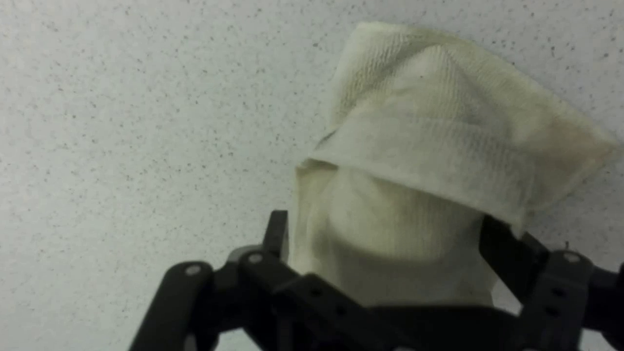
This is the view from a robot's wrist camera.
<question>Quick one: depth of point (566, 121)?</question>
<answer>Roughly 17.8 cm</answer>
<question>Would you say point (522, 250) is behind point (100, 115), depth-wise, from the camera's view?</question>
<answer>Nope</answer>
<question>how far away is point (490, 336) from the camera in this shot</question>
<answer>Roughly 8.5 cm</answer>
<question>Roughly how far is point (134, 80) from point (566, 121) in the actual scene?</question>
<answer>Roughly 23.0 cm</answer>
